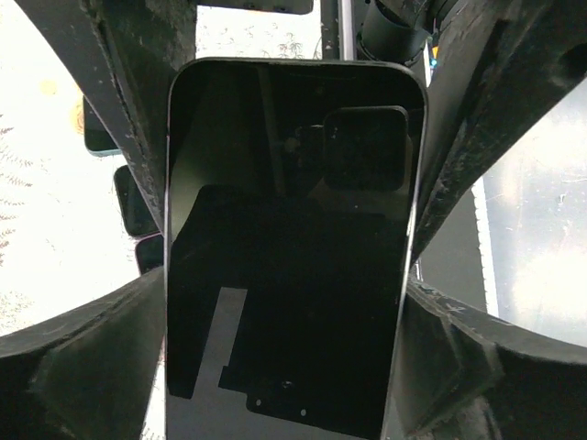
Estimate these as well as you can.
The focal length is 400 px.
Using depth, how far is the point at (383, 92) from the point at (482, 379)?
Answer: The distance from the point at (383, 92) to the point at (482, 379) is 0.069 m.
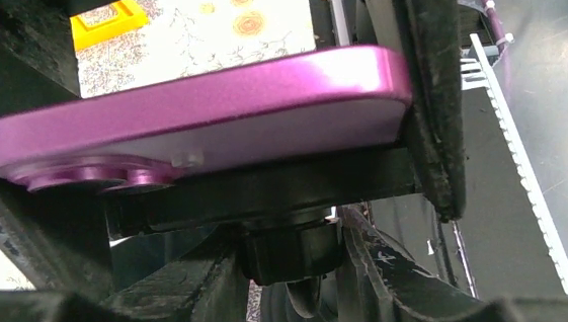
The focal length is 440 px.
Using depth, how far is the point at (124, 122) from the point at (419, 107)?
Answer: The distance from the point at (124, 122) to the point at (419, 107) is 0.044 m.
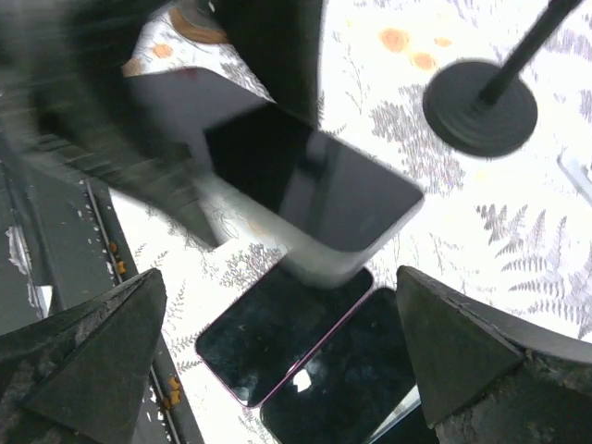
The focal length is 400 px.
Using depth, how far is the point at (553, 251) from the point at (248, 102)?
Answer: The distance from the point at (553, 251) to the point at (248, 102) is 0.321 m.
